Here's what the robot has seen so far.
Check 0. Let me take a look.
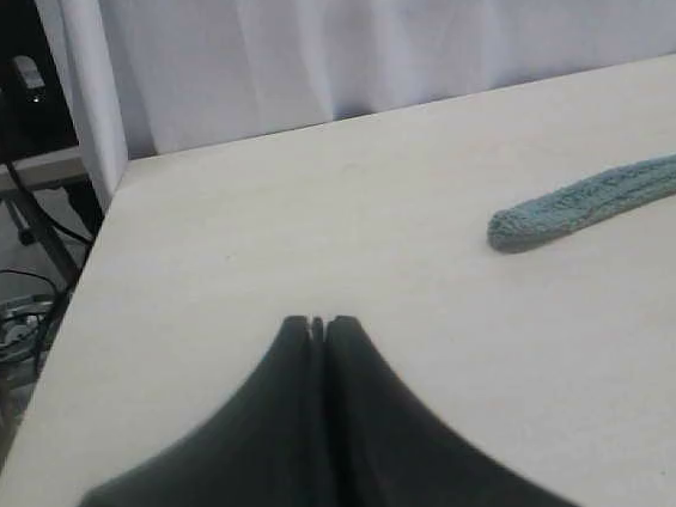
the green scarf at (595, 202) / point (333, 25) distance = 33 centimetres
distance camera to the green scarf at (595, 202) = 44 centimetres
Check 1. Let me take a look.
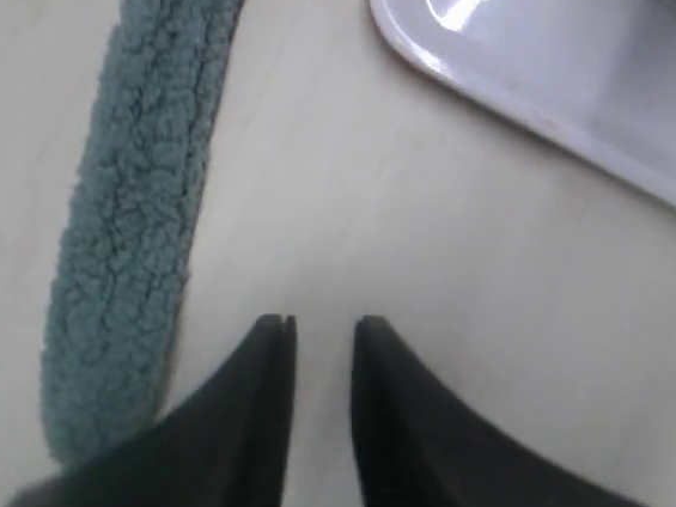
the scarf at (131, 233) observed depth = 18 centimetres
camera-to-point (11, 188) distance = 19 centimetres
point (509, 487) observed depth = 6 centimetres
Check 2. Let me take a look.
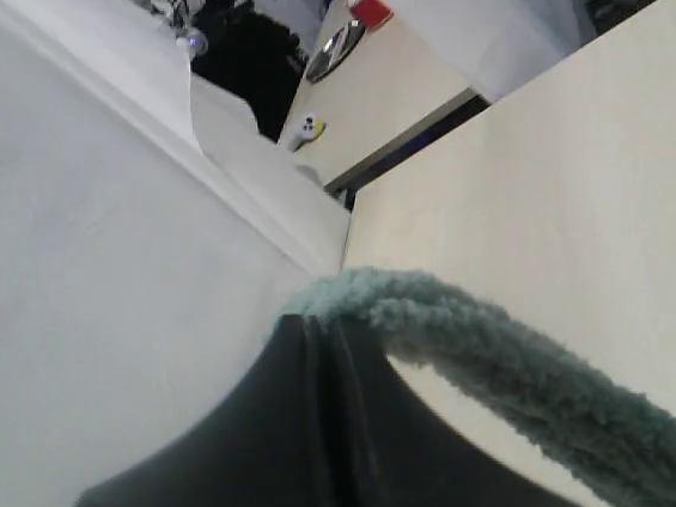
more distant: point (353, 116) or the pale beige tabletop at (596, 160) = point (353, 116)
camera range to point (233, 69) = 250 centimetres
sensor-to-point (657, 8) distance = 74 centimetres
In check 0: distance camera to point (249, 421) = 8 centimetres
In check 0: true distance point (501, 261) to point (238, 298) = 20 centimetres
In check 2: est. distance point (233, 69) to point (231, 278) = 189 centimetres
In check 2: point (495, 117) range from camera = 89 centimetres
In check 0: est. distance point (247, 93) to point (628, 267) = 43 centimetres
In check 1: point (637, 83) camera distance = 19 centimetres
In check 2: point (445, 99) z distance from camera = 108 centimetres
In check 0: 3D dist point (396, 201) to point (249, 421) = 45 centimetres
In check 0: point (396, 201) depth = 52 centimetres
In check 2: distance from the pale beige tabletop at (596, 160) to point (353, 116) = 82 centimetres
